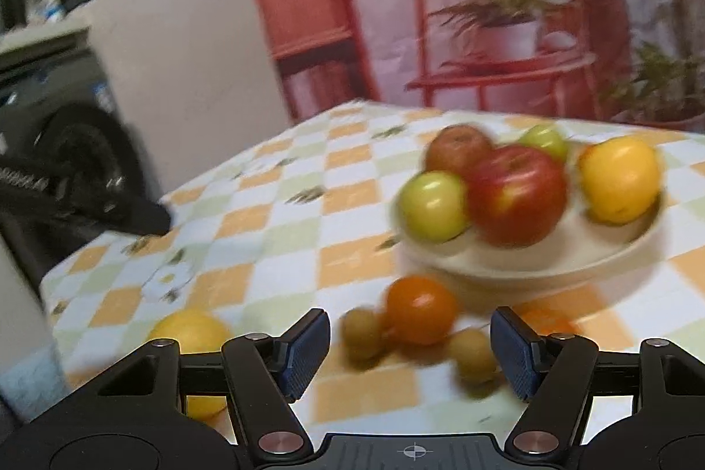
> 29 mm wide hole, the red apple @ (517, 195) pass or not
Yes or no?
no
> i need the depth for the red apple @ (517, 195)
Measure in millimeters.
Estimated at 241 mm.
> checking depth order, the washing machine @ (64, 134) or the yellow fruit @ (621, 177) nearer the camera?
The yellow fruit is closest.
